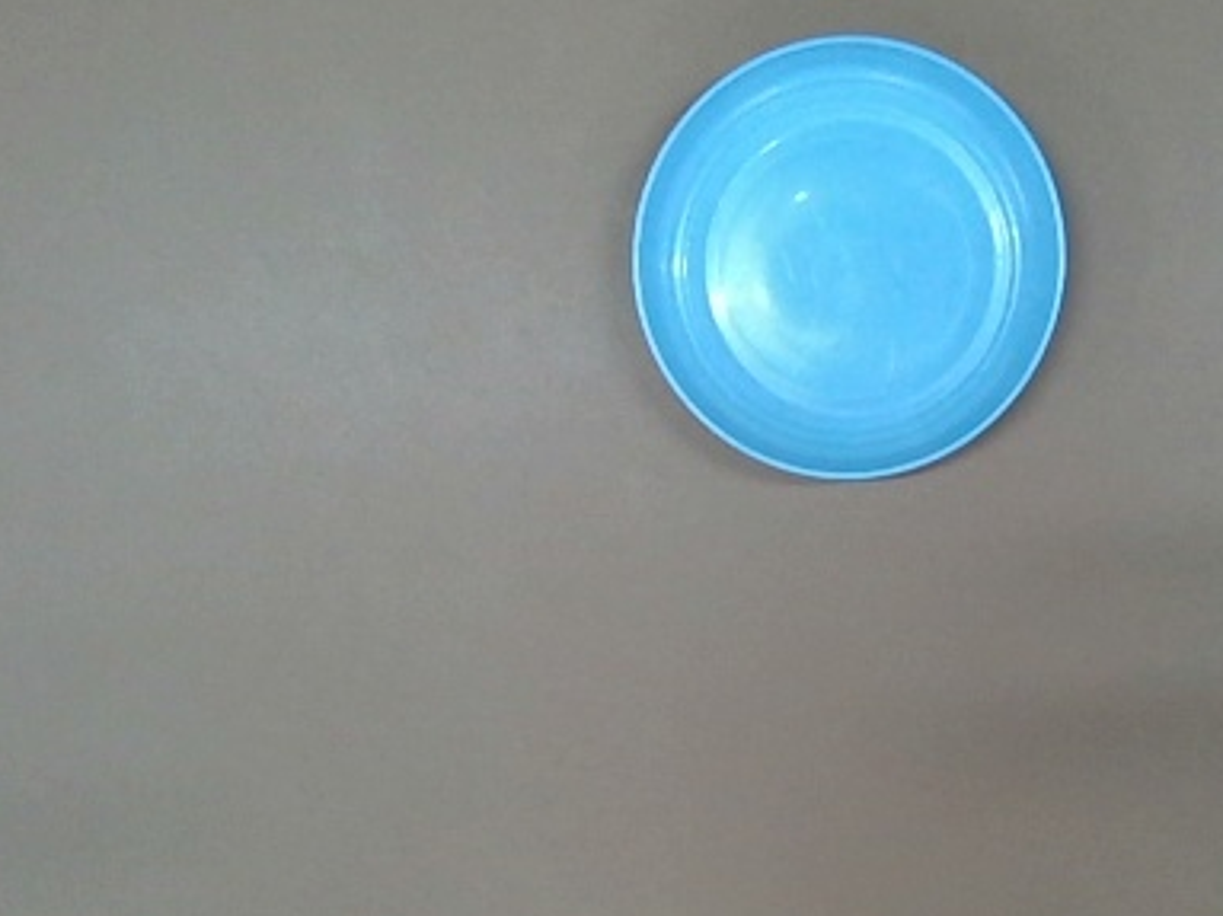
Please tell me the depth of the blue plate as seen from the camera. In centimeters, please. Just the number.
58.6
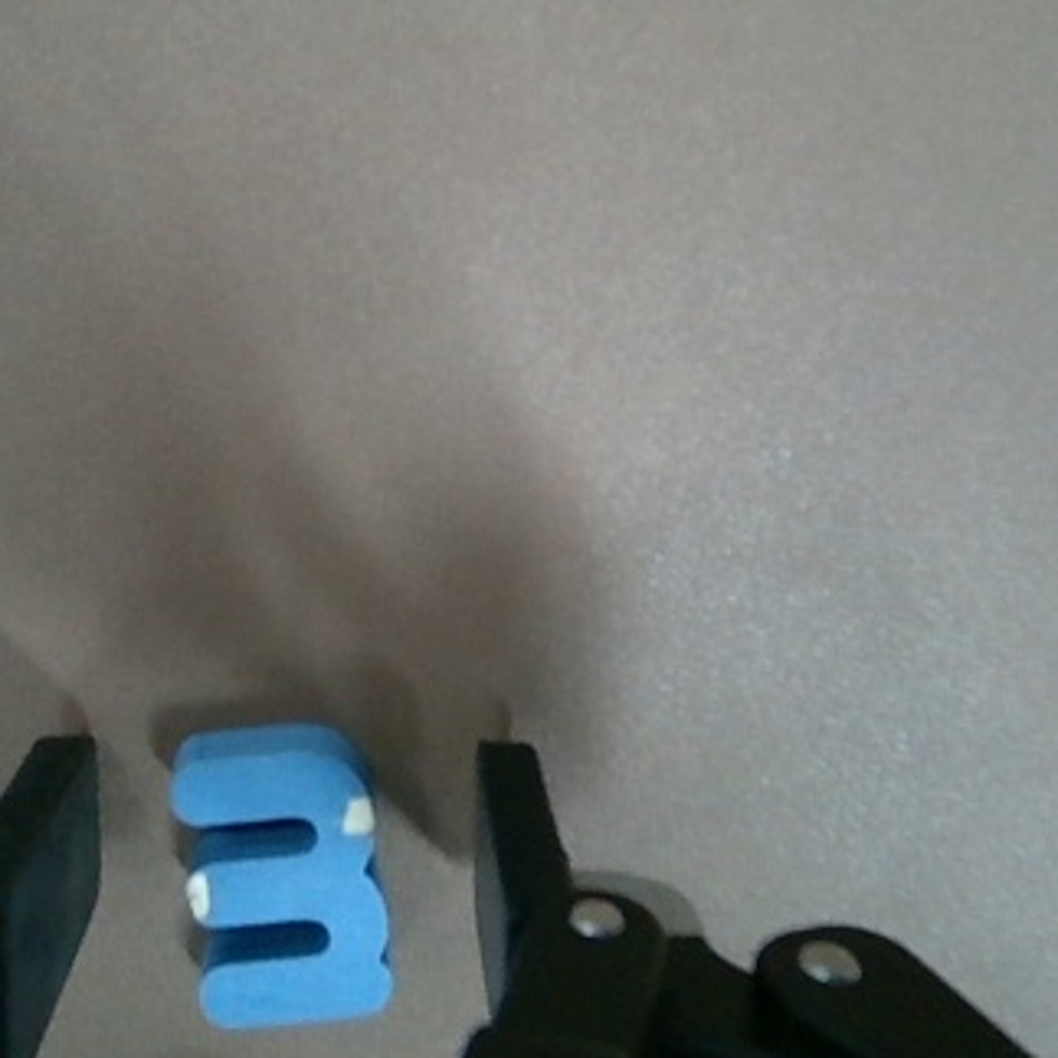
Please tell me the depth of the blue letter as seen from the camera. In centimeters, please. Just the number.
14.8
